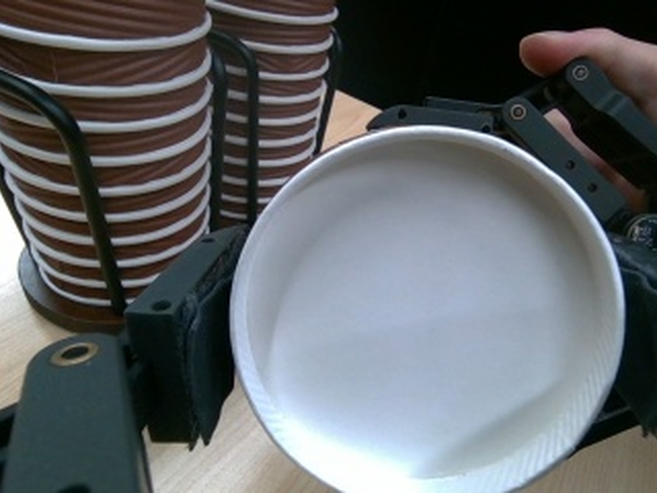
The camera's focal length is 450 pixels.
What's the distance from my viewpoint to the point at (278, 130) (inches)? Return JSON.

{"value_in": 10.7}

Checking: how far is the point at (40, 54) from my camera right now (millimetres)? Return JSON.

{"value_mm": 155}

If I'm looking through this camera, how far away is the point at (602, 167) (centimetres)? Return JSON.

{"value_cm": 16.1}

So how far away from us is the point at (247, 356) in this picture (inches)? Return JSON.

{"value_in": 3.2}

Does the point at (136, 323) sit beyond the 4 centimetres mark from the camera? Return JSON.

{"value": true}

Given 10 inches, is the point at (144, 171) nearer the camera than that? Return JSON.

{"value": true}

